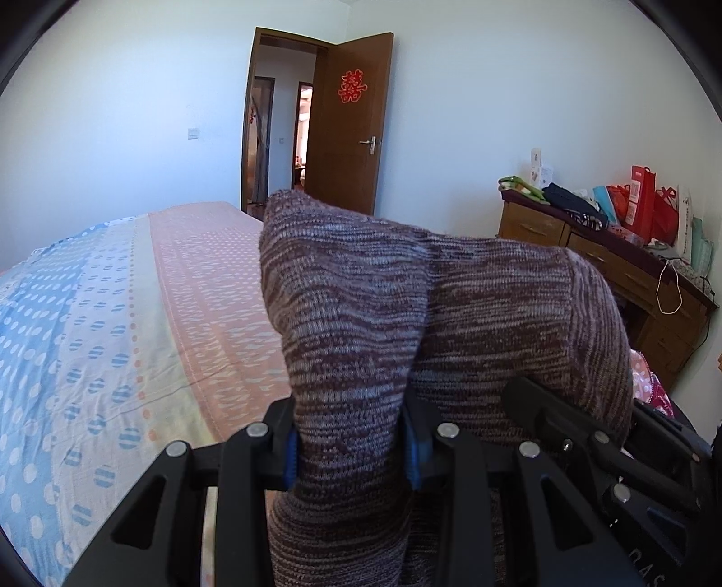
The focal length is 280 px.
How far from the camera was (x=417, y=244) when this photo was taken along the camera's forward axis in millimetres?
154

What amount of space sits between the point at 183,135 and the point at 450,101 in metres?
1.985

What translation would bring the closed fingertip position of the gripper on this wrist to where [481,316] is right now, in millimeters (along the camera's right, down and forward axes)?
(67, -31, 2)

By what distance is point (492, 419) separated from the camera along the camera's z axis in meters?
0.110

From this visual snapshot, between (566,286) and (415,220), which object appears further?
(415,220)

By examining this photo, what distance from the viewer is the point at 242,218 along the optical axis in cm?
87.0

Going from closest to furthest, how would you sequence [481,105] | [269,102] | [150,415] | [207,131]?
1. [150,415]
2. [481,105]
3. [207,131]
4. [269,102]

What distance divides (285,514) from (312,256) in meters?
0.104

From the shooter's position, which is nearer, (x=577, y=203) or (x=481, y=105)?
(x=577, y=203)

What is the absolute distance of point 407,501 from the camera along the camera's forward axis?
8.9cm

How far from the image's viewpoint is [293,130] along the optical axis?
3.534 metres

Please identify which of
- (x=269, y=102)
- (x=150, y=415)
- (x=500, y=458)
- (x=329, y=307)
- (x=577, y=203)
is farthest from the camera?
(x=269, y=102)

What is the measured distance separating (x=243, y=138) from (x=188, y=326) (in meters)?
2.156

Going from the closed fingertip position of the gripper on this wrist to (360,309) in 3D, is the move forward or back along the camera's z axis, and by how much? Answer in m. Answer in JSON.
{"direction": "back", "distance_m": 0.020}

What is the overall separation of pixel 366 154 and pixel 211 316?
211.6cm

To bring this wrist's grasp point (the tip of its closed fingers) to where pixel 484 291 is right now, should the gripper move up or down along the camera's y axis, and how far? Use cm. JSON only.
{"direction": "up", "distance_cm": 4.4}

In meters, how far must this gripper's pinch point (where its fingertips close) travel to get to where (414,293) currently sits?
0.054

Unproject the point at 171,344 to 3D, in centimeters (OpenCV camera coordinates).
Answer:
(-24.6, 4.8, 31.5)

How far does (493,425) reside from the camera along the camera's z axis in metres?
0.109

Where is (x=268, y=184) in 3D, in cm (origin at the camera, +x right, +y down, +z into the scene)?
(-126.1, -186.9, 372.2)

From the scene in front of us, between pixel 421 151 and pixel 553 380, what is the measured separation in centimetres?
215.0

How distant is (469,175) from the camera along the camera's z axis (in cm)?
162.6

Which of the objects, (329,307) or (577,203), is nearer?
(329,307)

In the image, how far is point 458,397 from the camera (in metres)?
0.122

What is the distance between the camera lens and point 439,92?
1497 millimetres

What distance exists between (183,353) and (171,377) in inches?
1.68

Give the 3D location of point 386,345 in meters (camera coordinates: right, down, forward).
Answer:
(0.013, 0.014, 0.108)
